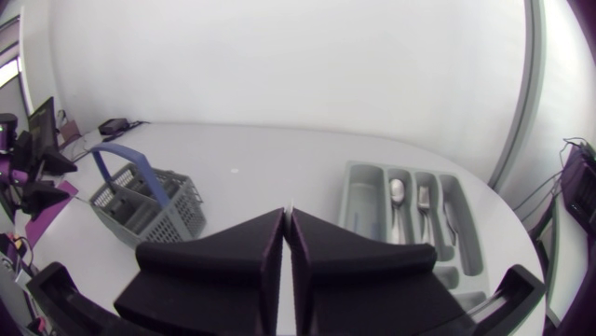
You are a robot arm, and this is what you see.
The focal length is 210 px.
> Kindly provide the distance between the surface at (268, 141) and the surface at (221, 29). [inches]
~17.2 inches
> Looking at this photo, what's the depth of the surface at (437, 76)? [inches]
~20.3 inches
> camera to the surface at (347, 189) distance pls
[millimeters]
~392 millimeters
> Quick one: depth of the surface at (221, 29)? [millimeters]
~620 millimeters
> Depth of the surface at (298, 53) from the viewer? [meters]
~0.613 meters
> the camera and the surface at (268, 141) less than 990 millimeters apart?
Yep
